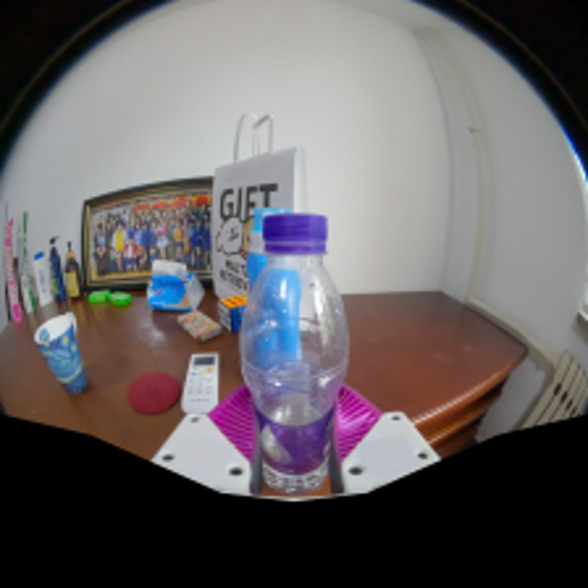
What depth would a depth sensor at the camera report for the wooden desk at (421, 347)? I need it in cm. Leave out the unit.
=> 50.4
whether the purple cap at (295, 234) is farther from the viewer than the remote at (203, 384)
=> no
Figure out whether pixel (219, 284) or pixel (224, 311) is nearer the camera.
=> pixel (224, 311)
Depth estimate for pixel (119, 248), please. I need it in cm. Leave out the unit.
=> 58.7
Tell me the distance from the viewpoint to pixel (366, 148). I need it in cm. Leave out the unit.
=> 69.1
